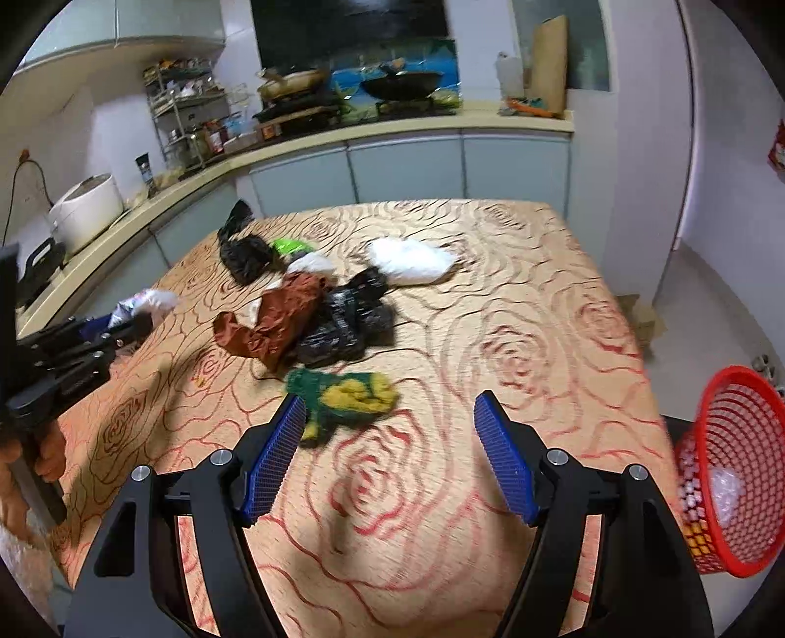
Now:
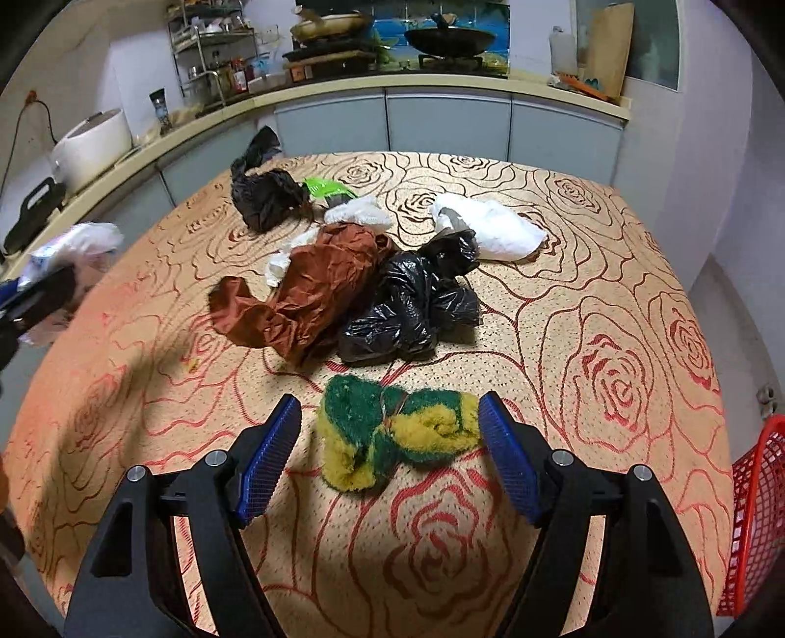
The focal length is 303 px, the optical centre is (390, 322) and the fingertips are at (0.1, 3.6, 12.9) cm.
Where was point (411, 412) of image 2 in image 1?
[333, 384]
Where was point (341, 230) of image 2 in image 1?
[296, 277]
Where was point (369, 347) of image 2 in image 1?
[317, 352]
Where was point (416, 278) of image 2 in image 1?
[343, 303]
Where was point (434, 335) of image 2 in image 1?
[361, 341]
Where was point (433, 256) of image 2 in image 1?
[357, 287]
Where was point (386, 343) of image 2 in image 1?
[327, 348]
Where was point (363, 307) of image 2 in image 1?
[313, 327]
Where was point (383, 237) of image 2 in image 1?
[324, 278]
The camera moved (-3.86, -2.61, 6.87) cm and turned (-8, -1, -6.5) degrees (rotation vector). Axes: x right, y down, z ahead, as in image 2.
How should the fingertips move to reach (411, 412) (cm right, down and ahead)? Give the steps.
Same point in image 1: (333, 384)
Lens distortion: small
Without the rotation = (333, 384) rotated by (8, 1, 6.5) degrees = (335, 334)
Disparity in y = 334 - 412 = -78 px
Pixels from centre = 334 - 322 = 12 px
Depth = (focal length × move down - pixels from centre × move ahead) / disparity = (303 × (-2.61) - 12 × 6.87) / (-78) = (-790.83 - 82.44) / (-78) = -873.27 / (-78) = 11.2 cm
Right of the camera = (x - centre x) × depth / focal length = (411 - 390) × 11.2 / 303 = 0.8 cm
Down from the camera = (y - centre y) × depth / focal length = (412 - 322) × 11.2 / 303 = 3.3 cm
From the fingertips = (right, down, depth) - fingertips = (0.8, 3.3, 11.2) - (0.1, 3.6, 12.9) = (0.7, -0.3, -1.7) cm
Would the fingertips close on that exact spot? yes
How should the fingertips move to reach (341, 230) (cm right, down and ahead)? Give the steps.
Same point in image 1: (296, 277)
Lens distortion: too large to triangulate
Depth by eye ≈ 16.3 cm
Right of the camera ≈ -2.7 cm
Down from the camera ≈ -5.1 cm
From the fingertips = (right, down, depth) - fingertips = (-2.7, -5.1, 16.3) - (0.1, 3.6, 12.9) = (-2.8, -8.7, 3.4) cm
Would the fingertips close on that exact spot? no
